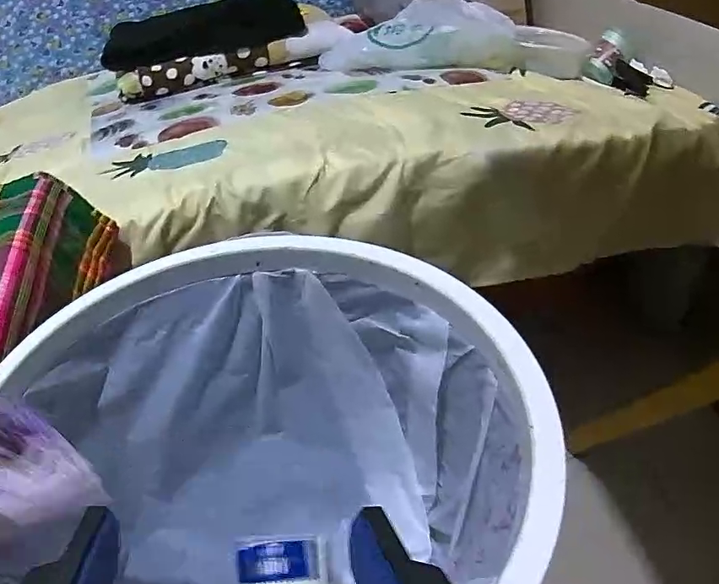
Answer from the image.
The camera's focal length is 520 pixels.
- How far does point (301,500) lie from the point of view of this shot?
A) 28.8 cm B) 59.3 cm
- A) 28.8 cm
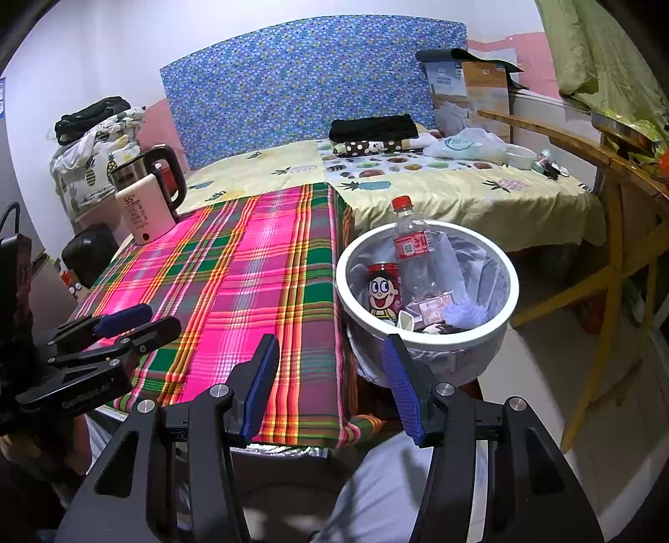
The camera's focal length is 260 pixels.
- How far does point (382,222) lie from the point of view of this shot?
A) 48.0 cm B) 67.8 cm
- B) 67.8 cm
